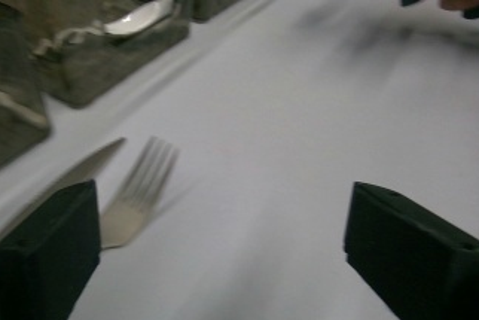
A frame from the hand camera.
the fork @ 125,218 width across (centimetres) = 2.4
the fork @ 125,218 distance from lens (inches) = 6.9
